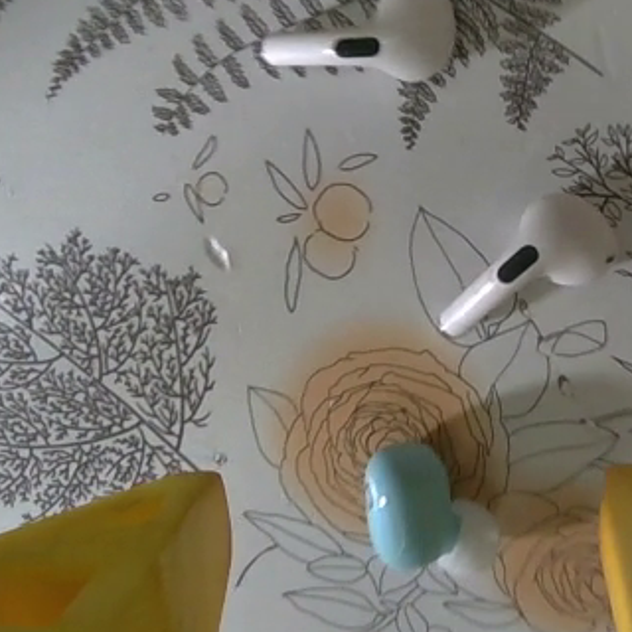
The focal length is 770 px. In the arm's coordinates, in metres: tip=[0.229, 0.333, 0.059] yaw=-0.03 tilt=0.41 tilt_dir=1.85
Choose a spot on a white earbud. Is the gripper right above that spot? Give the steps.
White earbud: at (565, 243)
Where the gripper would land: (446, 399)
Error right in the image ≈ 0.020 m
Error up in the image ≈ 0.029 m
Image right, in the arm's axes = (cos(yaw), sin(yaw)) = (cos(-0.03), sin(-0.03)) = (1.000, -0.030)
Image up, in the arm's axes = (-sin(yaw), cos(yaw)) = (0.030, 1.000)
Move = error right × image right + error up × image up = 0.020 × (1.000, -0.030) + 0.029 × (0.030, 1.000) = (0.021, 0.028) m
Target = tip + move = (0.229, 0.333) + (0.021, 0.028) = (0.250, 0.361) m
Distance to move = √(0.021² + 0.028²) = 0.035 m
Lined up (within 0.02 m)? 0.035 ≥ 0.02, so no
